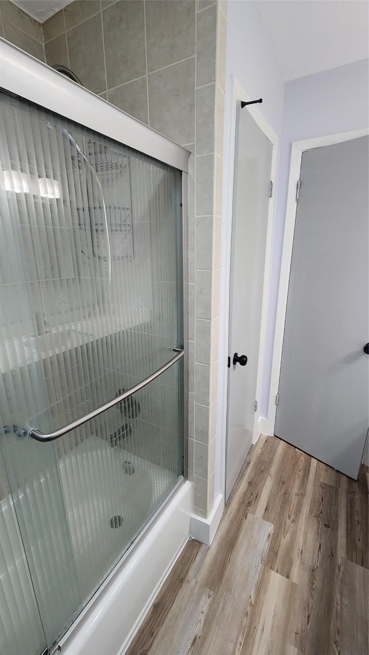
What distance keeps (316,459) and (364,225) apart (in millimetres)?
1525

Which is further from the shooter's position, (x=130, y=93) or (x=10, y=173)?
(x=130, y=93)

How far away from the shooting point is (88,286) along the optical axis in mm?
764

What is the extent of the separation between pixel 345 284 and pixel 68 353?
1.56m

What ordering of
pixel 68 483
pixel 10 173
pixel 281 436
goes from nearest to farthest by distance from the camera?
pixel 10 173 → pixel 68 483 → pixel 281 436

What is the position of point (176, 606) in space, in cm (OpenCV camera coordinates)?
(-3, 115, 118)

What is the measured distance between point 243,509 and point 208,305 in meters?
1.24

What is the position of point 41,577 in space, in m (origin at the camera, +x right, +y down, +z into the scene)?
(-0.37, 0.65, 0.74)

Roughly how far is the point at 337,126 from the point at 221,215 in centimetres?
106

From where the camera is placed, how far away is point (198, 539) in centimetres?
143

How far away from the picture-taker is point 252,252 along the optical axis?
150 centimetres

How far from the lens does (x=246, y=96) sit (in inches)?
45.0

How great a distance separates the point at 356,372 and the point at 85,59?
6.73 feet

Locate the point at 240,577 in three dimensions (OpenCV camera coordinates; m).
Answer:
(0.25, 1.12, 1.28)

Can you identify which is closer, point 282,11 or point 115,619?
point 115,619

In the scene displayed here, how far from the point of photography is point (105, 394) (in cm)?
87

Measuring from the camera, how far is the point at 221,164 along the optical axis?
3.42ft

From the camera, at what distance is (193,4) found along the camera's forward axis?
90 cm

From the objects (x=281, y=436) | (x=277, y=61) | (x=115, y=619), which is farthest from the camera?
(x=281, y=436)

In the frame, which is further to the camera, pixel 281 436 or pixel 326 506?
pixel 281 436

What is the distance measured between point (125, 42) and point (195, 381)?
52.1 inches

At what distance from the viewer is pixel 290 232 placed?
1.79 metres

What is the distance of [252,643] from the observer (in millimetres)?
1069
